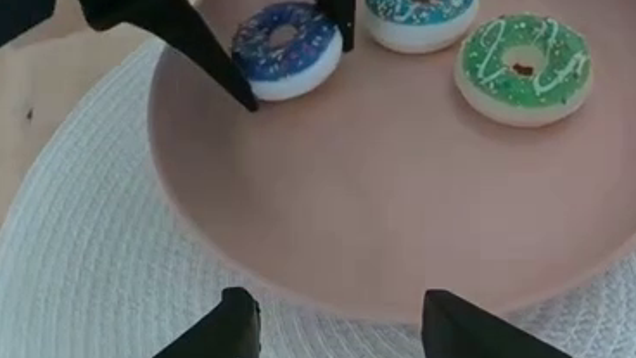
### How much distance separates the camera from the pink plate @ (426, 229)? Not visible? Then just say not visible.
200 mm

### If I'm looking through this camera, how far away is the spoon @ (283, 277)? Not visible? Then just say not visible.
not visible

